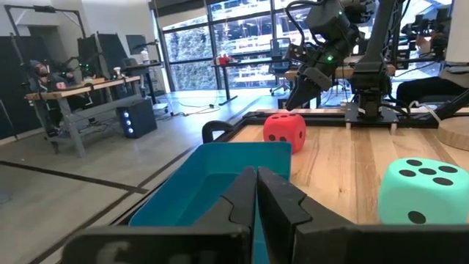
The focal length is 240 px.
> The distance from the gripper fingertips to the turquoise die near column 423, row 189 is what?
roughly 250 millimetres
> The red die near column 283, row 125 is on the left or the right of the end effector?
right
> How much further along its pointing direction must the tool tip go to reach the level of the red die near column 283, row 125?
roughly 415 millimetres
